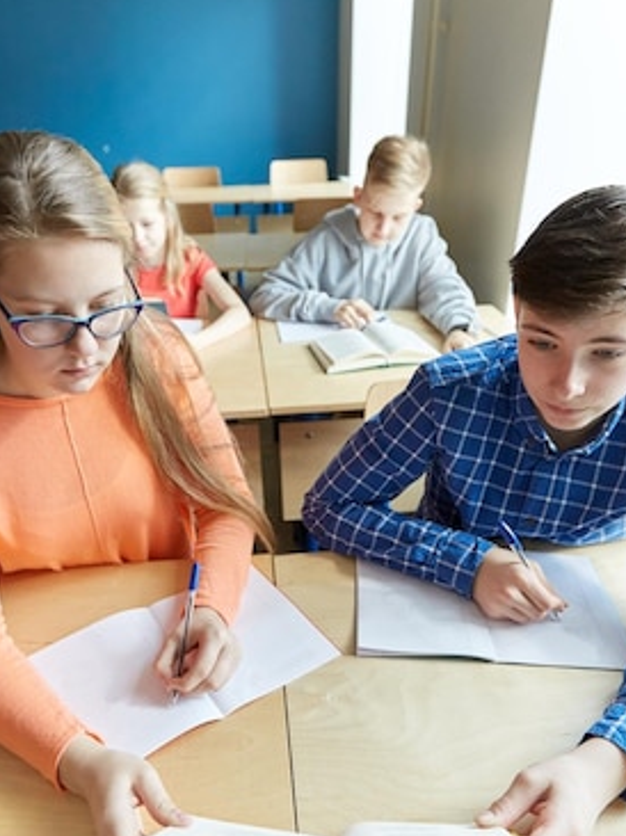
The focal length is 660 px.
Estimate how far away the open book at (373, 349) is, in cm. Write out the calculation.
Endpoints: (311, 351), (424, 339)
Actual span: about 30.4 cm
Apparent span = sqrt((424 - 311)^2 + (351 - 339)^2) = 114 px
Distance from the camera = focal length * actual span / apparent span = 660 * 30.4 / 114 = 176.0 cm
